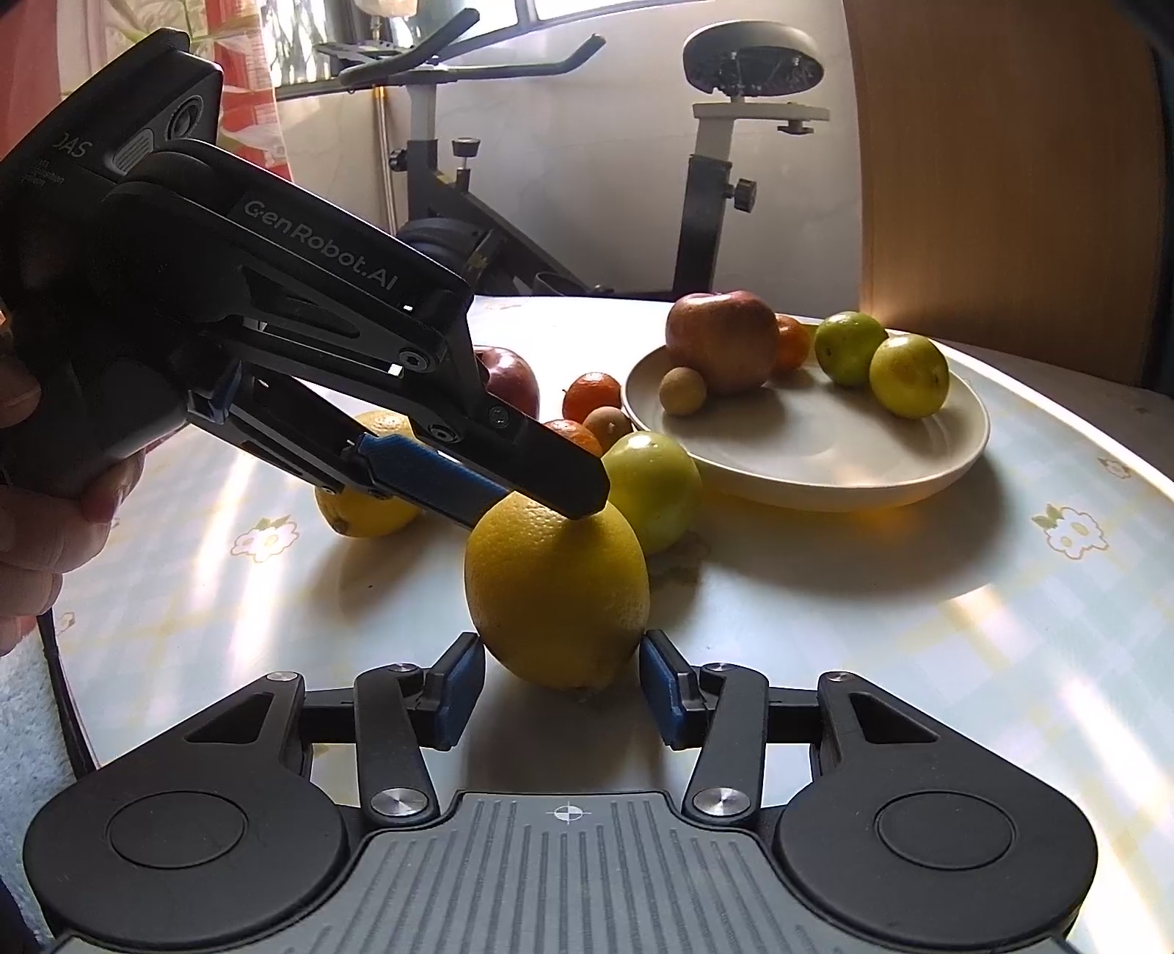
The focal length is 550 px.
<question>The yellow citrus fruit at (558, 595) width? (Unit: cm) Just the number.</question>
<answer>4.6</answer>
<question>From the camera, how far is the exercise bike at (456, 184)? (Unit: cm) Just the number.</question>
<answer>91.1</answer>
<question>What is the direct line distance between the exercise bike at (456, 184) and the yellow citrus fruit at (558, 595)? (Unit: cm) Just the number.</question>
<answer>104.8</answer>
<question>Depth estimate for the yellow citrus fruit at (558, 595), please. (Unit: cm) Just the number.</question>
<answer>12.3</answer>
